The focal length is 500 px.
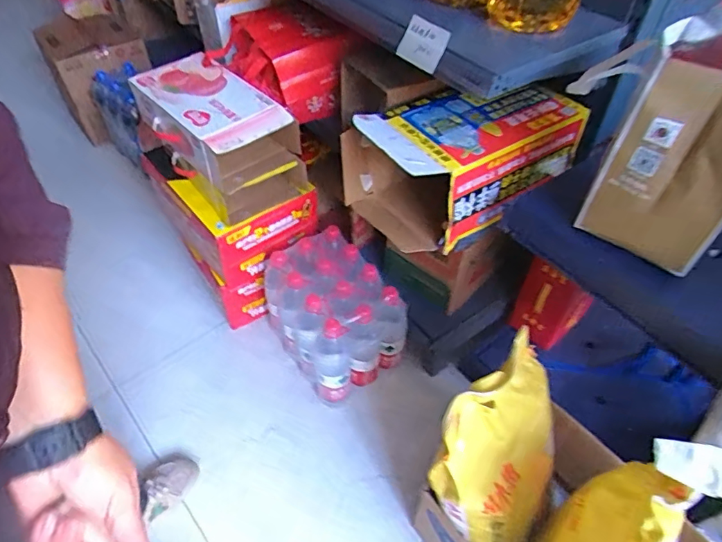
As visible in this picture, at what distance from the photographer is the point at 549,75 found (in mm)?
889

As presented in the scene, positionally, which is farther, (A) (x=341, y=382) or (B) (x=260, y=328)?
(B) (x=260, y=328)

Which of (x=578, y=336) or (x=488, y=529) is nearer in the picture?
(x=488, y=529)

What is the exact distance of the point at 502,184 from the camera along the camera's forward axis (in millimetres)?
1005

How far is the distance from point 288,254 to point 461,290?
46.4 centimetres

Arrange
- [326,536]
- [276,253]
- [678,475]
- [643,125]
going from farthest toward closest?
[276,253] > [326,536] > [643,125] > [678,475]

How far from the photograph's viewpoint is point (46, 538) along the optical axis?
1.079 ft

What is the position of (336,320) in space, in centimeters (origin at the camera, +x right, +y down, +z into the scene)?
(-5.6, 11.3, 113.0)

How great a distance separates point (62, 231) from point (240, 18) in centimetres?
108.7

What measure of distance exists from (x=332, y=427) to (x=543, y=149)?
82.8cm

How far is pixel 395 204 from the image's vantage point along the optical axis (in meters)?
1.061

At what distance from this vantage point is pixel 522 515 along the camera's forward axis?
902 millimetres

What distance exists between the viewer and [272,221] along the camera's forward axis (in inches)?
50.34

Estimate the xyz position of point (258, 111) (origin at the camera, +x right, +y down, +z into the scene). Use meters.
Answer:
(-0.232, -0.362, 1.124)

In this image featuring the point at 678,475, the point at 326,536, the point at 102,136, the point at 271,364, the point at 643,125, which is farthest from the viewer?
the point at 102,136

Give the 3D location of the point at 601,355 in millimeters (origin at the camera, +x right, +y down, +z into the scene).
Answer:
(643, 225, 1323)

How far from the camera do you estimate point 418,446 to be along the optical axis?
1340mm

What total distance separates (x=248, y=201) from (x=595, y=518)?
0.962 meters

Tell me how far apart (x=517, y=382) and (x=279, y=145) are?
0.780 m

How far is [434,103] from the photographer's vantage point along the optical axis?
1.016 m

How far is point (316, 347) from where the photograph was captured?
4.049ft

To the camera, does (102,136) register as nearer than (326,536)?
No

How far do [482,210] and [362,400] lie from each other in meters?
0.604
